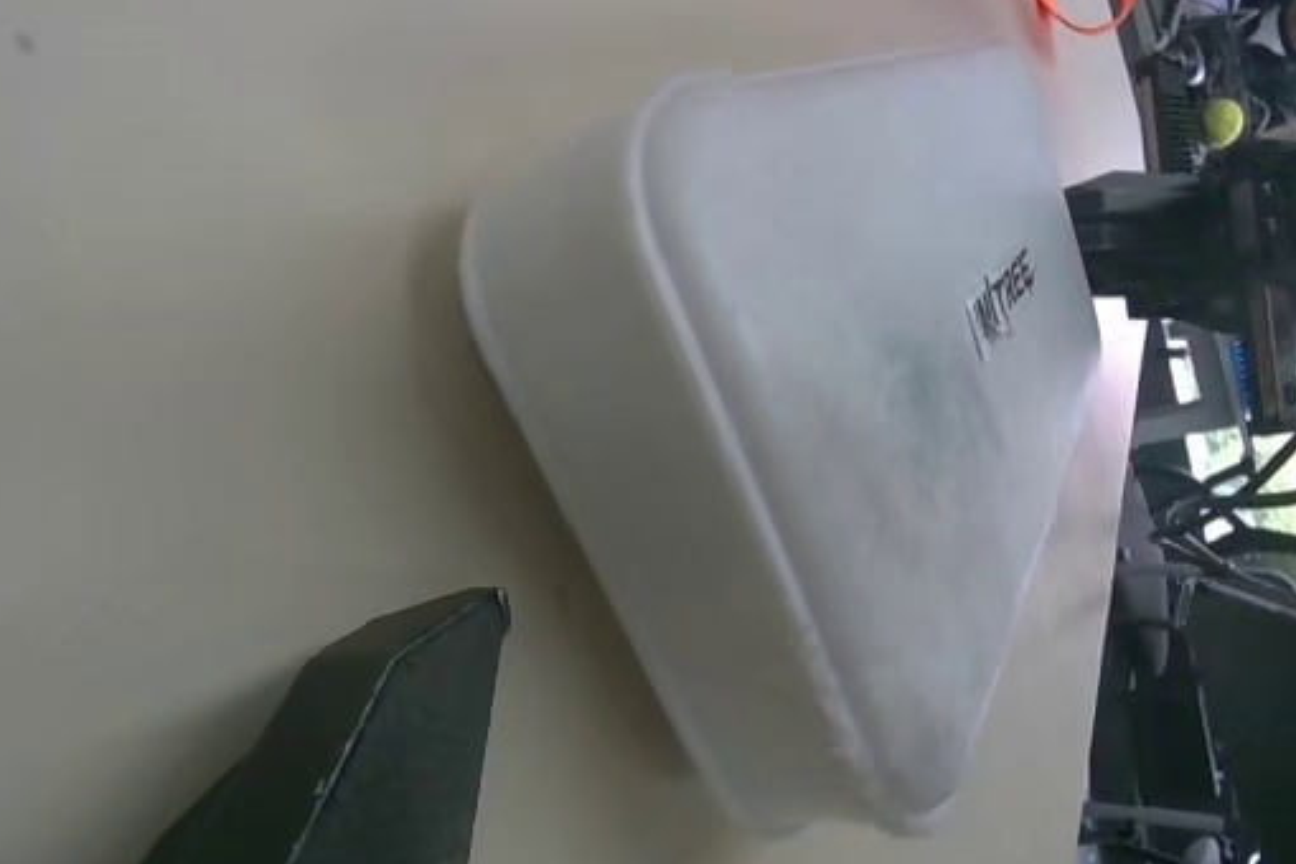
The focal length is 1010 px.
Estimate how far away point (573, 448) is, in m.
0.097
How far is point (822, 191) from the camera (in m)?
0.109
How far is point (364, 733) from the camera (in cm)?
6.9
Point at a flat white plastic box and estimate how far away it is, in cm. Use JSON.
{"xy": [809, 418], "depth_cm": 9.6}
